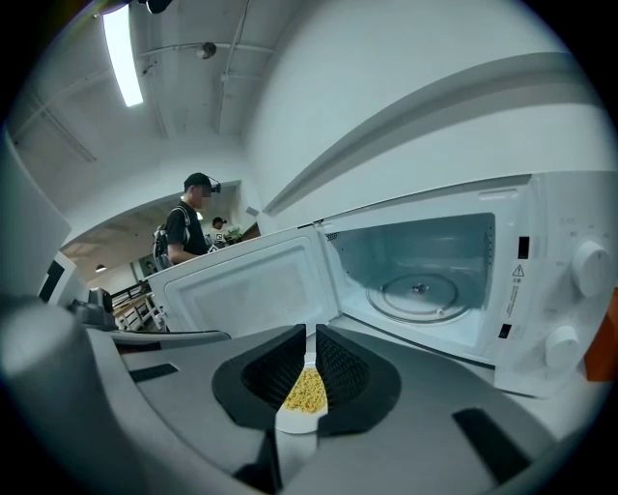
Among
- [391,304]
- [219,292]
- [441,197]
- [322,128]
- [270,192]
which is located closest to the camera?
[441,197]

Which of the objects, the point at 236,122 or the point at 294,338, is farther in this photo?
the point at 236,122

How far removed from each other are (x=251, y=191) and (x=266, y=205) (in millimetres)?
511

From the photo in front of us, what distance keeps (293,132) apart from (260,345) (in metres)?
1.54

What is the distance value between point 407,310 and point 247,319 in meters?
0.32

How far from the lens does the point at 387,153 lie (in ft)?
2.40

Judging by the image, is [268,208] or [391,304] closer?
[391,304]

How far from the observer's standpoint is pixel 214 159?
2.01 meters

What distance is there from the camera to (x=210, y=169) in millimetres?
2000

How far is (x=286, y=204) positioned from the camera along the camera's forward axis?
1966 mm

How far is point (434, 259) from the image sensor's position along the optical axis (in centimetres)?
36.1

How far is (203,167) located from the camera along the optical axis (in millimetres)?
1925

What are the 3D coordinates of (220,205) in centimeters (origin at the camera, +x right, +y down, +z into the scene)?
(-266.3, -137.5, 390.5)

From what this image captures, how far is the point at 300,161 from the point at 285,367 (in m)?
1.41

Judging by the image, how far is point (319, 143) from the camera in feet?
3.08

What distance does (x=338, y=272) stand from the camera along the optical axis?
1.115 feet

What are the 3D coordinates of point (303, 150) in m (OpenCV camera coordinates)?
(-0.047, -0.858, 1.101)
